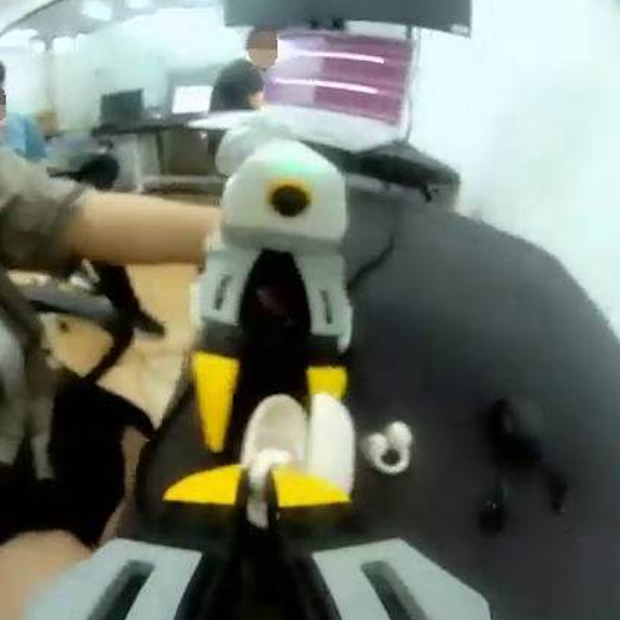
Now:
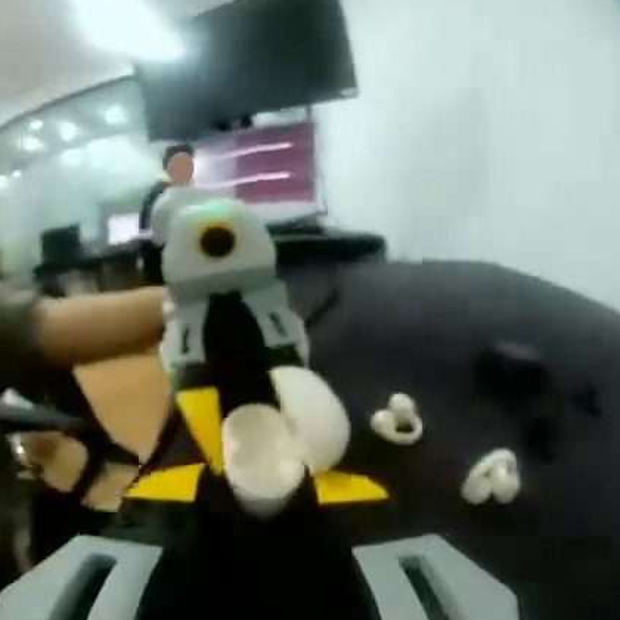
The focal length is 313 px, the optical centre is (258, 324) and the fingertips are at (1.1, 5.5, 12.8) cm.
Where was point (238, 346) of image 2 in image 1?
[280, 318]
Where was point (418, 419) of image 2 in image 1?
[407, 453]
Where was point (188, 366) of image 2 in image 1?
[217, 325]
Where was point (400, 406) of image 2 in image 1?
[396, 435]
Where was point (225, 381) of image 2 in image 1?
[251, 356]
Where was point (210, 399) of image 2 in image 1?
[227, 371]
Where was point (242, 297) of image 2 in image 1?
[298, 261]
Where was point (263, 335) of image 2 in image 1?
[310, 315]
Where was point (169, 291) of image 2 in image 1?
[220, 227]
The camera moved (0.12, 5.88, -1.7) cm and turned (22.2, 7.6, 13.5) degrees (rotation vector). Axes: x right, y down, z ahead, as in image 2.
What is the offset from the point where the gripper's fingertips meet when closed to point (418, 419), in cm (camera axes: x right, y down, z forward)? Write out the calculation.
Same point in image 1: (407, 453)
Lens distortion: large, but it mostly cancels out here
Without the rotation = (407, 453) rotated by (-22.2, -7.6, -13.5) degrees = (434, 567)
Shift in y = 567 − 419 = 148 px
Pixels from centre = 567 − 324 = 243 px
Depth = (focal length × move down − pixels from centre × move ahead) ÷ shift = (313 × 5.88 − 243 × (-1.7)) ÷ 148 = (1840.44 − (-413.1)) ÷ 148 = 2253.54 ÷ 148 = 15.2 cm
Right of the camera ≈ 8.9 cm
Down from the camera ≈ 5.3 cm
From the fingertips = (right, down, depth) − fingertips = (8.9, 5.3, 15.2) − (1.1, 5.5, 12.8) = (7.8, -0.2, 2.4) cm
Between the fingers? no
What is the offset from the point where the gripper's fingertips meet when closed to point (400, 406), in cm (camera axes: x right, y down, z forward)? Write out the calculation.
Same point in image 1: (396, 435)
Lens distortion: large, but it mostly cancels out here
Without the rotation = (396, 435) rotated by (-22.2, -7.6, -13.5) degrees = (414, 547)
Shift in y = 547 − 406 = 141 px
Pixels from centre = 547 − 324 = 223 px
Depth = (focal length × move down − pixels from centre × move ahead) ÷ shift = (313 × 5.88 − 223 × (-1.7)) ÷ 141 = (1840.44 − (-379.1)) ÷ 141 = 2219.54 ÷ 141 = 15.7 cm
Right of the camera ≈ 7.9 cm
Down from the camera ≈ 4.6 cm
From the fingertips = (right, down, depth) − fingertips = (7.9, 4.6, 15.7) − (1.1, 5.5, 12.8) = (6.8, -0.9, 2.9) cm
Between the fingers? no
